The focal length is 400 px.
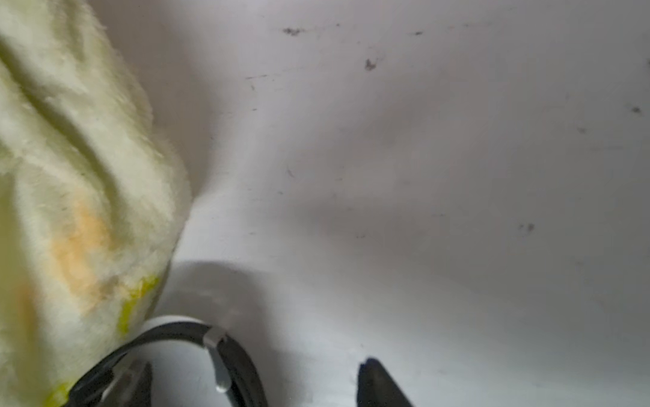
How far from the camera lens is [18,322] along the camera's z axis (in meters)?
0.121

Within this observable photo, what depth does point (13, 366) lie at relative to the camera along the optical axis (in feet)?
0.401

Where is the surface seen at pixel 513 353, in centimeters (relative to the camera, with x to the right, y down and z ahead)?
(5.3, 3.9, 13.5)

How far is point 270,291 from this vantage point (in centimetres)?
14.3

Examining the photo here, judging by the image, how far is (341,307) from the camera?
0.141 metres

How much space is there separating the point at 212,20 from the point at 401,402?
0.402 ft

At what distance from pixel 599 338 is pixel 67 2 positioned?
0.565 ft

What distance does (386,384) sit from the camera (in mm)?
92

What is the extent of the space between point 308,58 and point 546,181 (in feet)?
0.258

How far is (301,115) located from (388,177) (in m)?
0.034

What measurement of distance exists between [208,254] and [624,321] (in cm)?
12.3

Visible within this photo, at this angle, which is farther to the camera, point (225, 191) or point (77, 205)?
point (225, 191)

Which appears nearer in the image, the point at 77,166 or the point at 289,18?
the point at 77,166

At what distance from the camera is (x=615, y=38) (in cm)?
12.5

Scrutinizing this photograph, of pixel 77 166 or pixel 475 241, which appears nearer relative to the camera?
pixel 77 166

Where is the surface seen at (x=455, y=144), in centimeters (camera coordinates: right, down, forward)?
(3.9, -1.8, 13.2)

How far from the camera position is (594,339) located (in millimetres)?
132

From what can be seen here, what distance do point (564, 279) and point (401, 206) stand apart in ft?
0.153

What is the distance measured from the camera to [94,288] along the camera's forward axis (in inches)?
4.90

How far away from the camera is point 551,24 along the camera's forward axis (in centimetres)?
12.6

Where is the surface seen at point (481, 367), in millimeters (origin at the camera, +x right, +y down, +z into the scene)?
(44, 44, 137)
